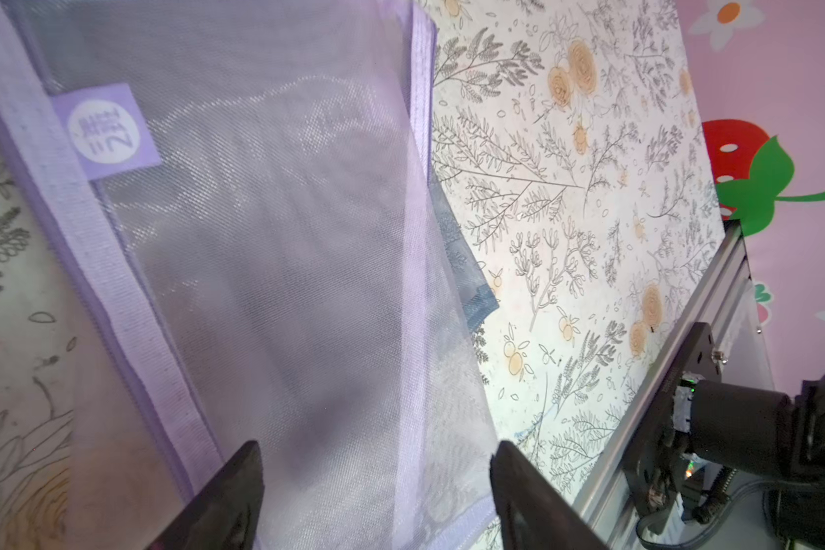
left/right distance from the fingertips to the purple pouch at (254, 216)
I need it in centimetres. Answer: left 5 centimetres
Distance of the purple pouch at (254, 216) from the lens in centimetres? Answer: approx. 12 centimetres
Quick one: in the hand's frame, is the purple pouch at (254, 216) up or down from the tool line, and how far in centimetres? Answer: up 5 centimetres
